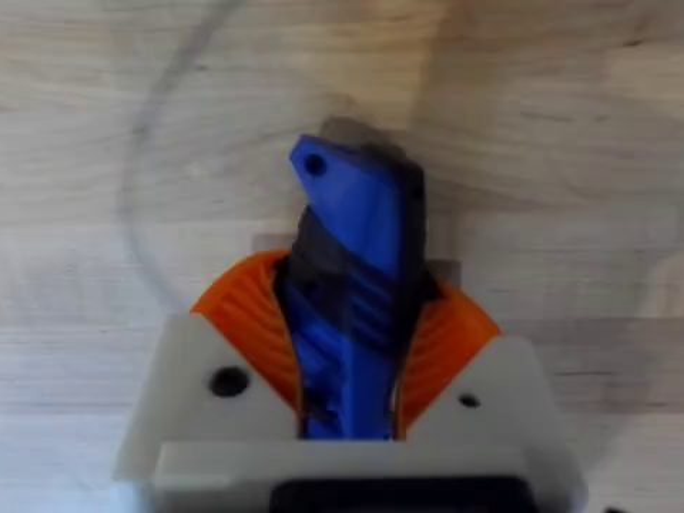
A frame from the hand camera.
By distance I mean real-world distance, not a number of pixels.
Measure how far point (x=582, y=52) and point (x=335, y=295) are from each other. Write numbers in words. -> one hundred seventeen millimetres
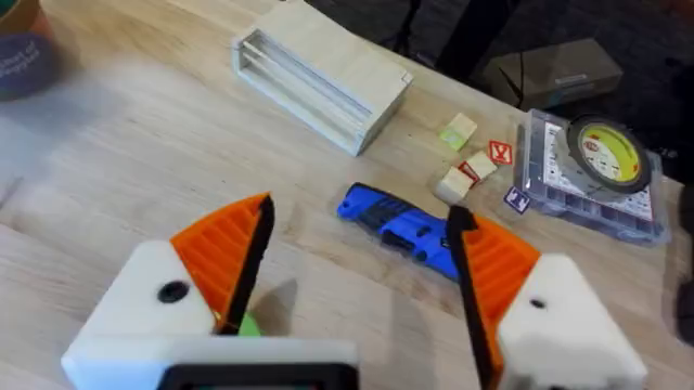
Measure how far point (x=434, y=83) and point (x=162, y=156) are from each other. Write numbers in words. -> three hundred fifty-eight millimetres
